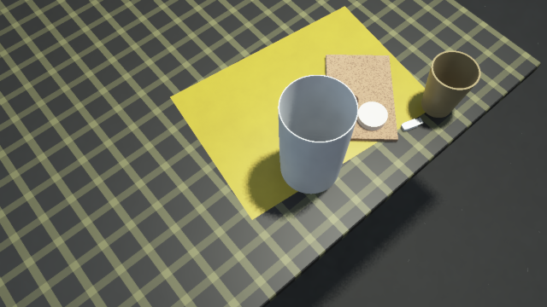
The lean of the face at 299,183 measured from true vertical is 2°.
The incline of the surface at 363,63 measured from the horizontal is 0°.
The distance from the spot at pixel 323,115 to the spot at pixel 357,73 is 18.7 cm.
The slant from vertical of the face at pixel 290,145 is 1°.
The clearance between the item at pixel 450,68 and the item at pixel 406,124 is 2.0 cm.
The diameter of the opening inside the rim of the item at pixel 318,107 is 11.2 cm.
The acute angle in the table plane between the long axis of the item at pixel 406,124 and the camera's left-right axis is 22°.
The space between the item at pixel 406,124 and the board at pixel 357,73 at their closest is 0.9 cm.
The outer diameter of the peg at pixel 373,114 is 5.5 cm.
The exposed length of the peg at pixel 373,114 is 1.4 cm.
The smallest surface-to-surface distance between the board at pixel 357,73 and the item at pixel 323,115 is 1.0 cm.
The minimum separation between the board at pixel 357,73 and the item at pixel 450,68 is 5.3 cm.
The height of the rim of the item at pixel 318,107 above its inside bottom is 19.5 cm.
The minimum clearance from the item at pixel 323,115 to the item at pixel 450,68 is 18.3 cm.
